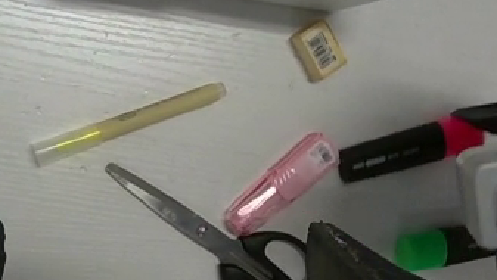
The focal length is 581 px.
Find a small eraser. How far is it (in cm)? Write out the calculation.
Location: (319, 49)
Edges: (305, 28), (329, 73)
Size in pixels = √((329 - 305)² + (73 - 28)²) = 51 px
Physical size ≈ 3.3 cm
Depth = focal length × physical size / size in pixels = 581 × 3.3 / 51 = 37.6 cm
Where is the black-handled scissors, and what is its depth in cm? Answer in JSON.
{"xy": [207, 245], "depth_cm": 36.3}
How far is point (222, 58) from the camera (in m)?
0.358
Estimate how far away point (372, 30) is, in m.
0.387
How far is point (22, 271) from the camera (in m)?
0.334
